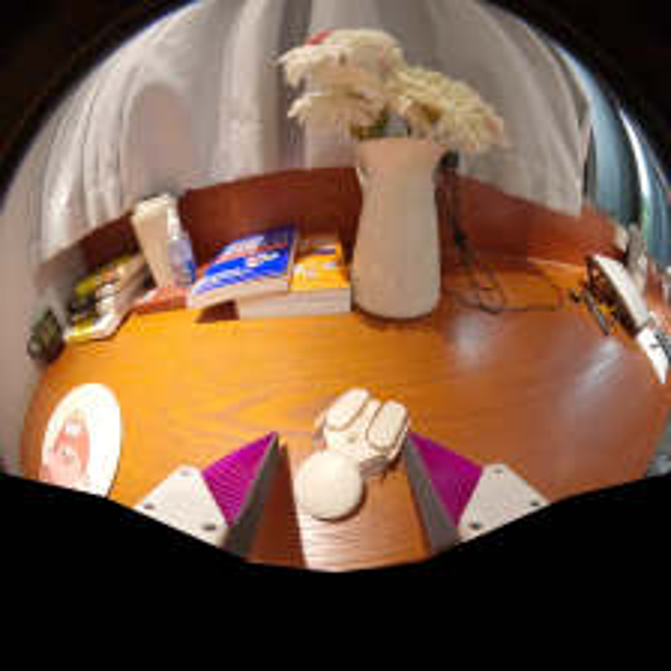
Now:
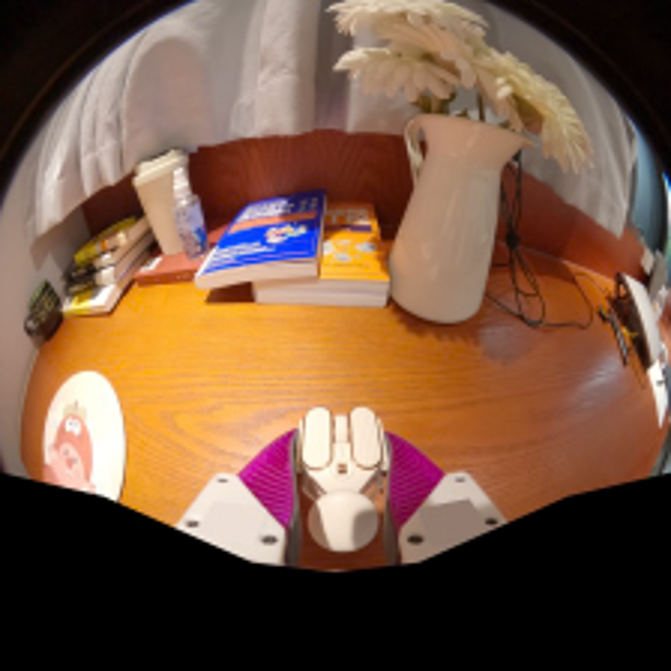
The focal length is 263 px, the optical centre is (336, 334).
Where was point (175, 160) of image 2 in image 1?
[167, 201]
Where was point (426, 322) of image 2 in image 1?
[388, 319]
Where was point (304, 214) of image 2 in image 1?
[277, 244]
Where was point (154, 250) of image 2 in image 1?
[149, 283]
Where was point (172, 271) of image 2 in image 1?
[166, 298]
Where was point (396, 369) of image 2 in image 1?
[362, 358]
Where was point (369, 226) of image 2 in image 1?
[334, 249]
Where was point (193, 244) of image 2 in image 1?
[184, 274]
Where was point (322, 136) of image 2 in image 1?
[289, 176]
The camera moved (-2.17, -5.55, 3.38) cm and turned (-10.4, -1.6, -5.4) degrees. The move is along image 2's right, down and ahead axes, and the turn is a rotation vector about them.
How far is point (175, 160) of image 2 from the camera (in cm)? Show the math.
Match in image 1: (167, 201)
Lens distortion: too large to triangulate
Depth by eye ≈ 23.7 cm
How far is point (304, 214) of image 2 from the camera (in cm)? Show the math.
Match in image 1: (277, 244)
Lens distortion: too large to triangulate
Depth by eye ≈ 32.6 cm
